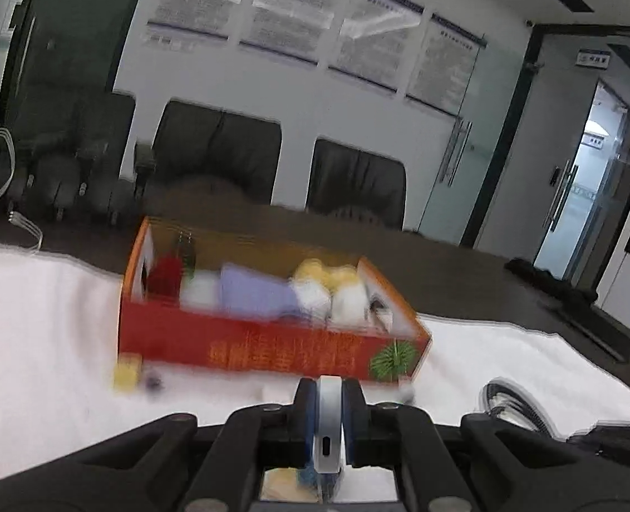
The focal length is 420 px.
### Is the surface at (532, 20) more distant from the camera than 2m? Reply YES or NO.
YES.

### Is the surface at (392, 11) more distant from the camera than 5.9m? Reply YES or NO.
NO.

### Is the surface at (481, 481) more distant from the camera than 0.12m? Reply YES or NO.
NO.

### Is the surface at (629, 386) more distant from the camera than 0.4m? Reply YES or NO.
YES.

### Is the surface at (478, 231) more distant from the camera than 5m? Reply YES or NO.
NO.

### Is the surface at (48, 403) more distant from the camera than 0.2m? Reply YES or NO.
YES.

